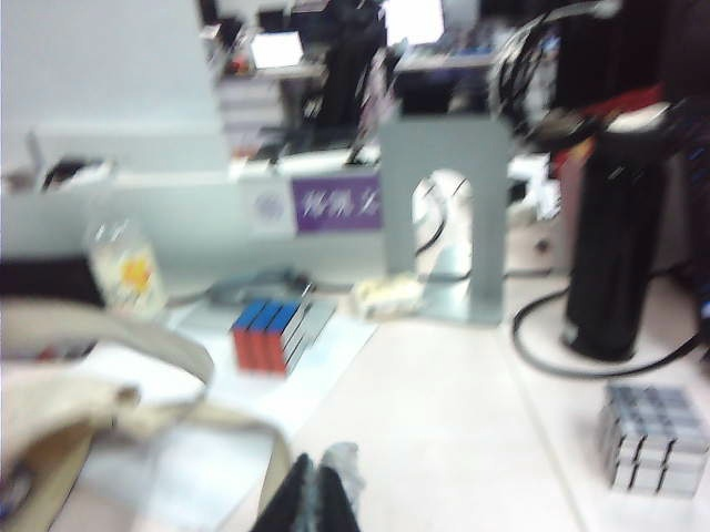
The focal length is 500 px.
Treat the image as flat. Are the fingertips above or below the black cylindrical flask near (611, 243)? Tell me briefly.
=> In the image, the fingertips are below the black cylindrical flask near (611, 243).
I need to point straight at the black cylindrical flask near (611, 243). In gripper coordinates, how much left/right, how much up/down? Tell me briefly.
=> Move 23.3 centimeters to the right and 14.7 centimeters down.
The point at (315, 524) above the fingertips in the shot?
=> No.
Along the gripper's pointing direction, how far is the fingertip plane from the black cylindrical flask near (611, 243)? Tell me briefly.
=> That'd be 35.3 centimeters.
